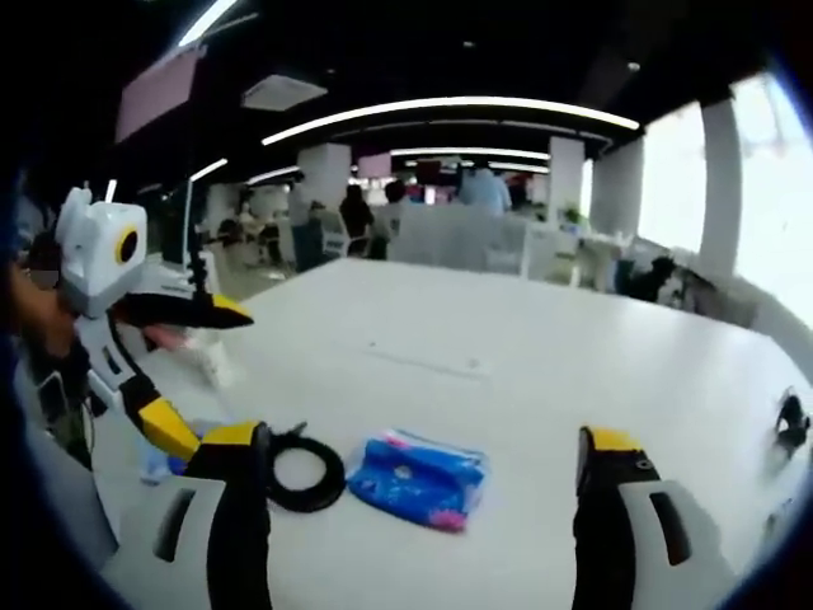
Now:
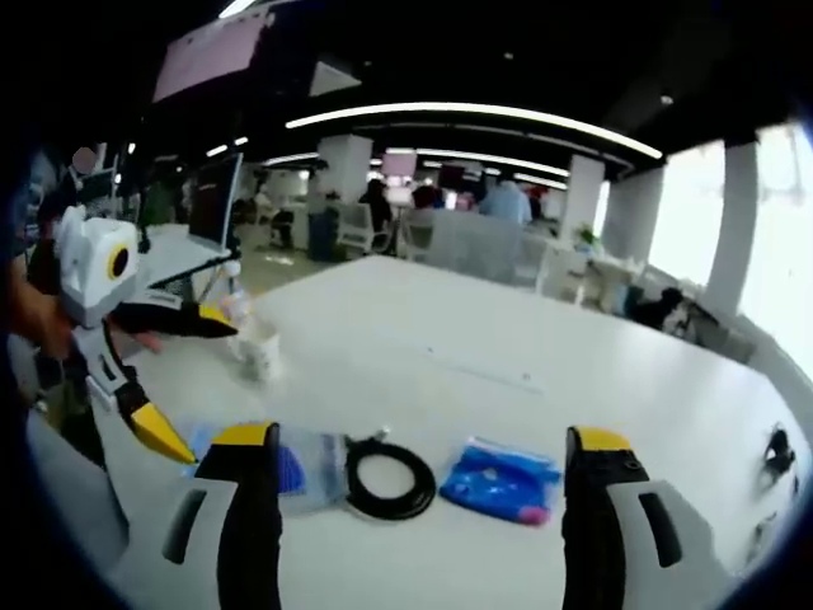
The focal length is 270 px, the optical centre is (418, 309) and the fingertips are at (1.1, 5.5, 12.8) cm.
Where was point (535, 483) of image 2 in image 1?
[455, 483]
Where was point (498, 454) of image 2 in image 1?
[411, 449]
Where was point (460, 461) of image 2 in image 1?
[365, 456]
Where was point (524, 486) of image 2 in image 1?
[441, 485]
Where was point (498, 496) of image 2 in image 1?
[406, 495]
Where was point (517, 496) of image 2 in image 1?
[429, 496]
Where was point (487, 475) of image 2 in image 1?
[398, 473]
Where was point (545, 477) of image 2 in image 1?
[467, 476]
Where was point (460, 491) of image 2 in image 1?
[367, 487]
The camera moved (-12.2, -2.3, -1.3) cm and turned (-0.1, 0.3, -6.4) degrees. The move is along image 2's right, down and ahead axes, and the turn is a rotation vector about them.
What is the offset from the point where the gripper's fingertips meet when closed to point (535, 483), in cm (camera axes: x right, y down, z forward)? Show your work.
In image 1: (455, 483)
Lens distortion: too large to triangulate
Estimated depth ≈ 24.7 cm
Right of the camera ≈ 13.7 cm
Down from the camera ≈ 20.5 cm
Offset = (right, down, depth) - fingertips = (13.7, 20.5, 24.7) - (1.1, 5.5, 12.8) = (12.6, 15.0, 11.9) cm
Between the fingers? no
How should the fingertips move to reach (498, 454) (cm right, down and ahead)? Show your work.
In image 1: (411, 449)
Lens distortion: too large to triangulate
Estimated depth ≈ 30.0 cm
Right of the camera ≈ 10.3 cm
Down from the camera ≈ 18.6 cm
Offset = (right, down, depth) - fingertips = (10.3, 18.6, 30.0) - (1.1, 5.5, 12.8) = (9.2, 13.1, 17.2) cm
Between the fingers? no
